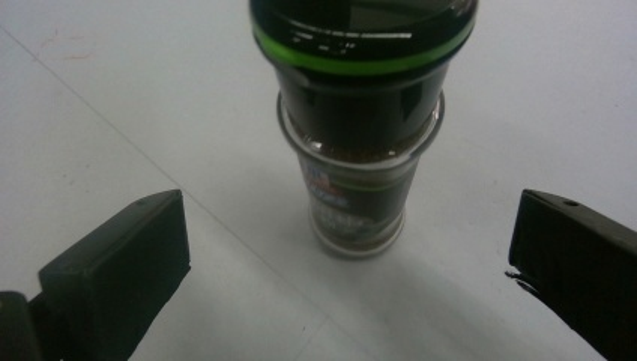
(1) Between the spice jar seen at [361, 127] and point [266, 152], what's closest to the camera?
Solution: the spice jar seen at [361, 127]
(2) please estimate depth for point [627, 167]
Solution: approximately 0.151 m
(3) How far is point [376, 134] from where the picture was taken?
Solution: approximately 0.069 m
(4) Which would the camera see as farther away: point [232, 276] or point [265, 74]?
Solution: point [265, 74]
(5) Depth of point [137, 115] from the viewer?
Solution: approximately 0.199 m
